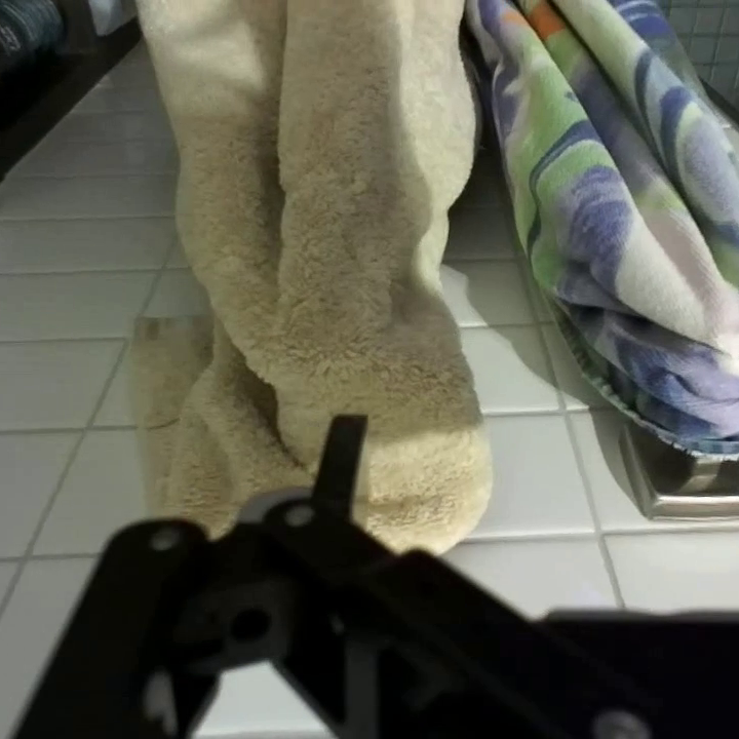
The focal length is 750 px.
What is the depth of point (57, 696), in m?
0.08
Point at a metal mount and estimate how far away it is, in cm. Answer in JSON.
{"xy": [691, 487], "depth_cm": 30.2}
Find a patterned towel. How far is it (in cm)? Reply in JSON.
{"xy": [650, 195], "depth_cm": 32.8}
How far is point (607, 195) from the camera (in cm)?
32.5
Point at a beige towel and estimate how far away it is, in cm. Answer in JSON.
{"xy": [361, 225], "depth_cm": 28.9}
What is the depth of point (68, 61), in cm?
71.0
